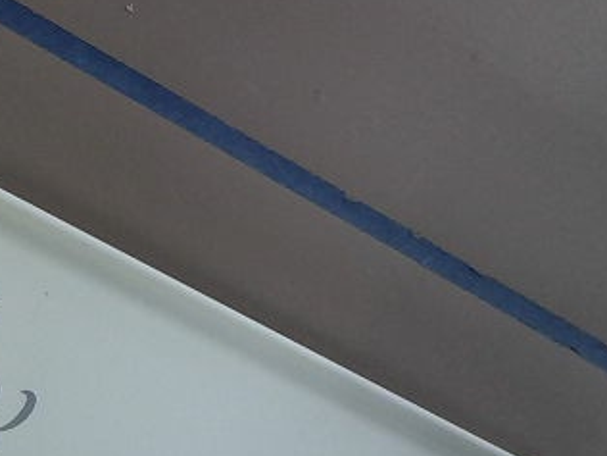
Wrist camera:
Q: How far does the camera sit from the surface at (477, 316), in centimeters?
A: roughly 36.9 cm
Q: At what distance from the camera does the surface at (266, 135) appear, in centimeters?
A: roughly 33.3 cm
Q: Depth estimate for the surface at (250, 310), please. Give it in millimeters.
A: roughly 332 mm
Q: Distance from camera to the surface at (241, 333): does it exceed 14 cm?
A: yes
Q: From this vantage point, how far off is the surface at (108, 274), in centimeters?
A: roughly 30.9 cm
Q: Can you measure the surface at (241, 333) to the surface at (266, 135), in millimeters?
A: roughly 73 mm
